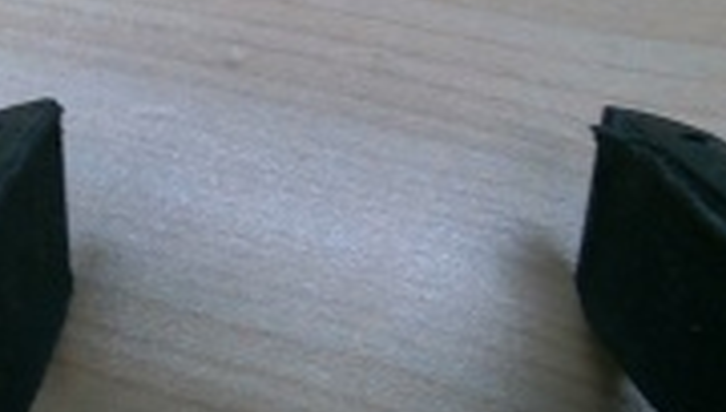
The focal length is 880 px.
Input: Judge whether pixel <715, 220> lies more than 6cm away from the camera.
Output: Yes
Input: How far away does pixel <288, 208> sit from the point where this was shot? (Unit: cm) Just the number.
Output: 11.2
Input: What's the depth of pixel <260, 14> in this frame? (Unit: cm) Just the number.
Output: 12.4
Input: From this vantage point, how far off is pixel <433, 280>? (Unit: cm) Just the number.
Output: 11.1
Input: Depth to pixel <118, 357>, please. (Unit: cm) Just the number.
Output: 10.2
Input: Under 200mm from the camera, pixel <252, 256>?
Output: Yes
